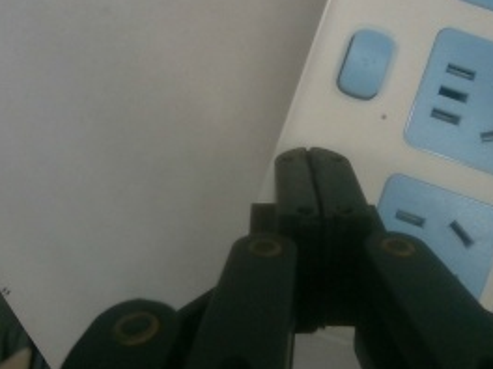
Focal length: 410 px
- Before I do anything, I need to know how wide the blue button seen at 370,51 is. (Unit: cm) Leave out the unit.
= 1.1
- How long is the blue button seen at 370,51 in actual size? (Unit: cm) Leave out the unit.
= 1.8
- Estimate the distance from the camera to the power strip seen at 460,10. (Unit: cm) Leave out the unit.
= 10.9
